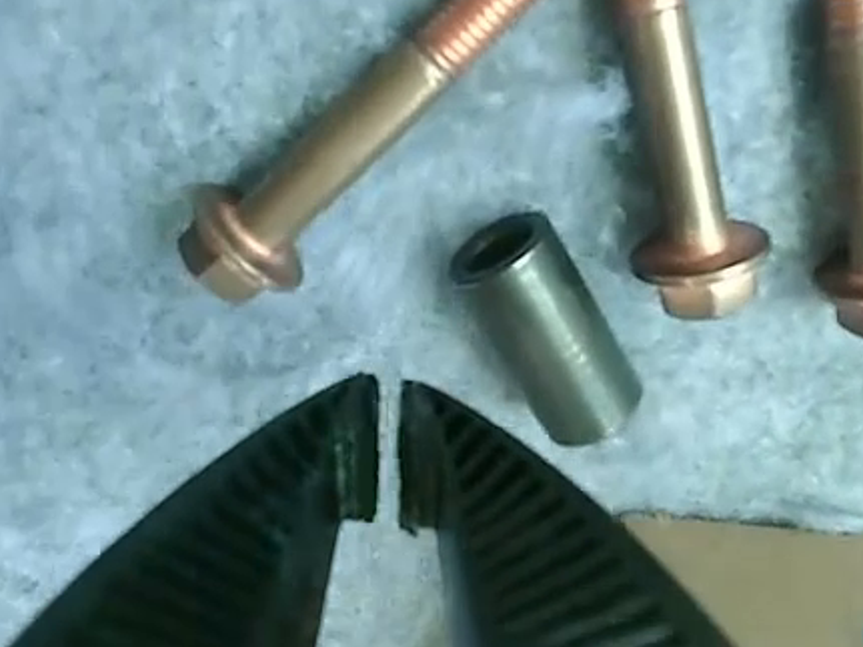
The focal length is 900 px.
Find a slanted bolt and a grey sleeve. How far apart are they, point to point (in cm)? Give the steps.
Slanted bolt: pixel (383, 115), depth: about 12.6 cm
Grey sleeve: pixel (545, 327), depth: about 13.3 cm
Offset across the image: about 3.8 cm
Depth offset = 13.3 - 12.6 = 0.7 cm
Straight-line distance = sqrt(offset across the image^2 + depth offset^2) = sqrt(3.8^2 + 0.7^2) = 3.9 cm
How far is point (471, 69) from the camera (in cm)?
13.1
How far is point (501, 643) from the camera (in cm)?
8.2
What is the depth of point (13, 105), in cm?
13.3
